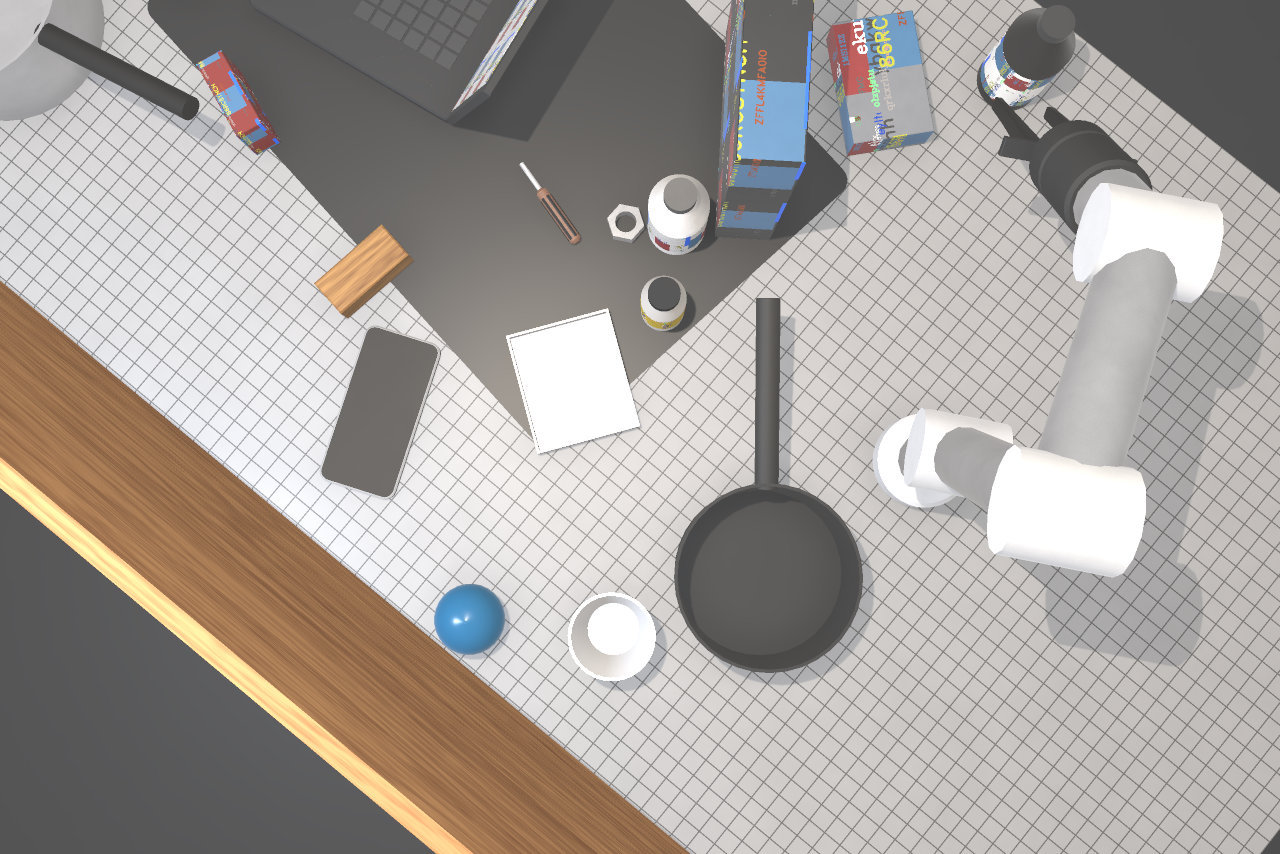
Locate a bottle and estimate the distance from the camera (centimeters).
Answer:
[678,214], 116.5 centimeters

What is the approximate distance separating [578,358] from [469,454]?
0.466ft

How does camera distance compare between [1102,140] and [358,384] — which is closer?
[1102,140]

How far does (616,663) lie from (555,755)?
0.505 meters

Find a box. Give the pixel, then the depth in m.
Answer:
(763, 113), 0.997 m

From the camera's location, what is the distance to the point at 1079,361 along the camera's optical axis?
2.707 ft

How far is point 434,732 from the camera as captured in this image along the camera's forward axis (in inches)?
53.34

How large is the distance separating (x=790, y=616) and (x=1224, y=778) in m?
0.445

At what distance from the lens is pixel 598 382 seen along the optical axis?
1269 mm

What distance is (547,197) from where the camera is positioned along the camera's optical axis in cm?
127.1

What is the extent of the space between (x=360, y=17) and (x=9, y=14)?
0.352 m

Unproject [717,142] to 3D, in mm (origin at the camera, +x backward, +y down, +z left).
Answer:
(-1287, -282, -77)

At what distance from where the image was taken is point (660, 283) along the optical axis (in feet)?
3.870

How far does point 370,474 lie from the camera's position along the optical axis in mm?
1260

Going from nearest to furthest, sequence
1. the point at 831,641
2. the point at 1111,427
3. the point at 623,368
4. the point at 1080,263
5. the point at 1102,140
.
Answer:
the point at 1111,427 → the point at 1080,263 → the point at 1102,140 → the point at 831,641 → the point at 623,368

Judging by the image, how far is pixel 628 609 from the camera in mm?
1256

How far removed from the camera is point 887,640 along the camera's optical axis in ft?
4.125

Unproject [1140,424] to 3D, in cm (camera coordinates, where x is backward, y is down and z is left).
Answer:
(-127.0, -0.2, -49.0)
